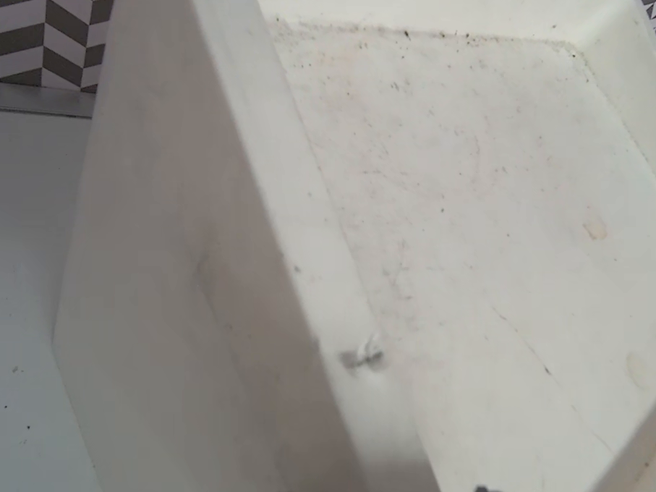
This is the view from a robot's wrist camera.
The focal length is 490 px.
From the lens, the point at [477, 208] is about 16.9 centimeters away.
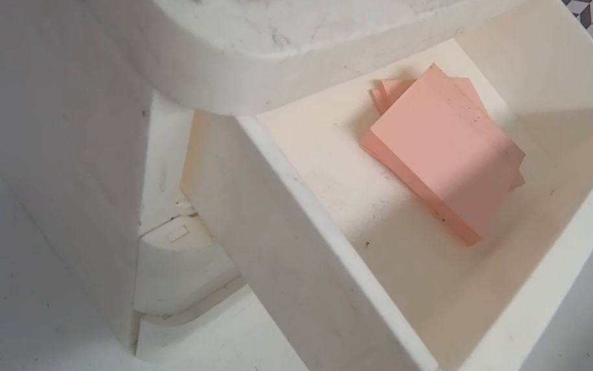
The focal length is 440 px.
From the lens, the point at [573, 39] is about 25.4 centimeters away.
